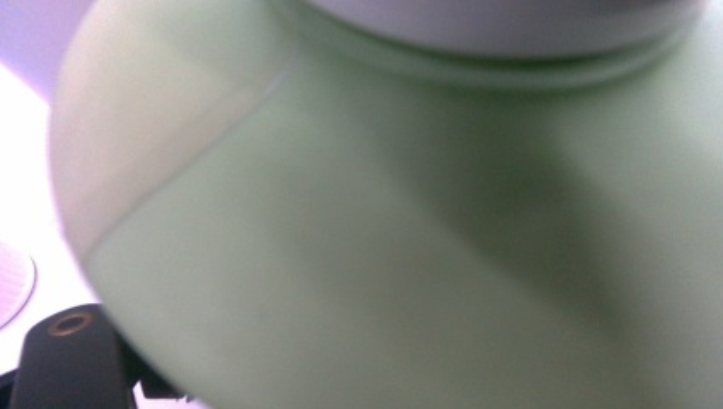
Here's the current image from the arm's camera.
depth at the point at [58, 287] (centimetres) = 21.2
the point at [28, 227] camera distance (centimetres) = 23.1
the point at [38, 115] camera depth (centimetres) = 27.6
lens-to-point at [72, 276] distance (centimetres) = 21.5
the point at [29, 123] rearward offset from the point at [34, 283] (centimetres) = 5.8
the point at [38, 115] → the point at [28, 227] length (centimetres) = 9.9
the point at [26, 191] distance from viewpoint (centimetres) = 24.3
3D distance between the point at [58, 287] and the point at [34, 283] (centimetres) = 1.4
